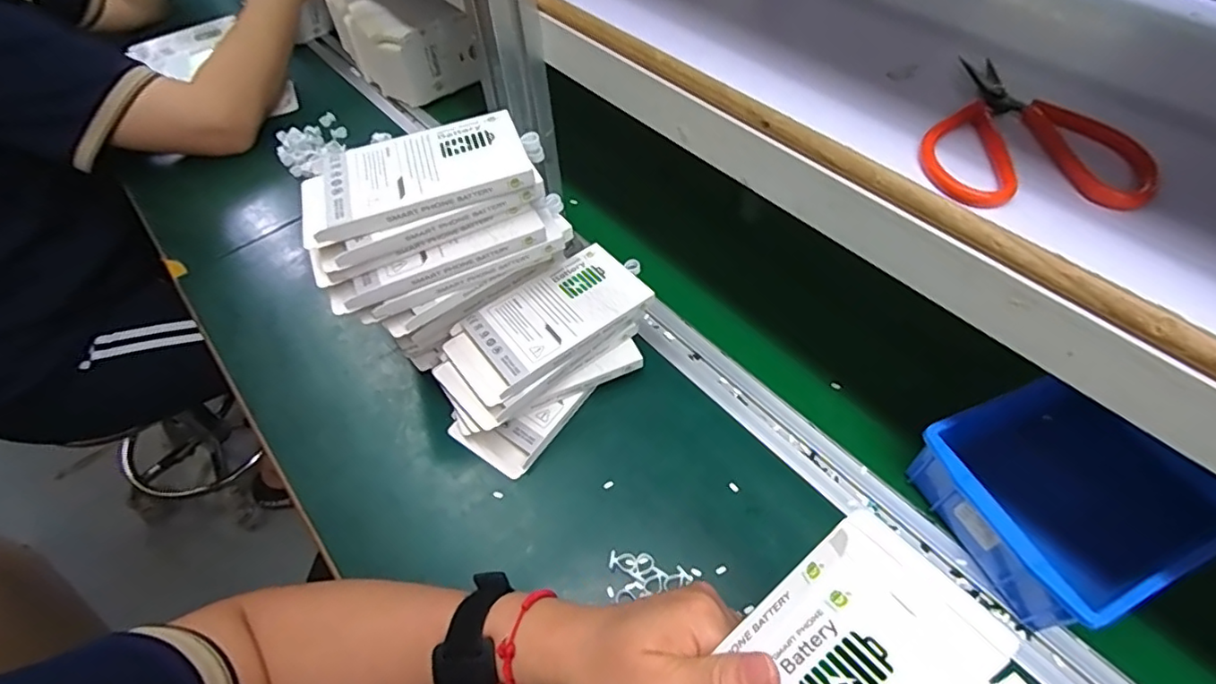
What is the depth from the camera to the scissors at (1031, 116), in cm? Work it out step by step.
Edges: (959, 59), (1158, 168)
Actual size across the view ≈ 11.6 cm
Apparent size = √((1158 - 959)² + (168 - 59)²) = 227 px
Focal length ≈ 580 px
Depth = focal length · actual size / apparent size = 580 · 11.6 / 227 = 29.6 cm
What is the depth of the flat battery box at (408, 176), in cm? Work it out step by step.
Edges: (309, 222), (532, 162)
Actual size across the view ≈ 15.6 cm
Apparent size = √((532 - 309)² + (222 - 162)²) = 231 px
Depth = focal length · actual size / apparent size = 580 · 15.6 / 231 = 39.2 cm
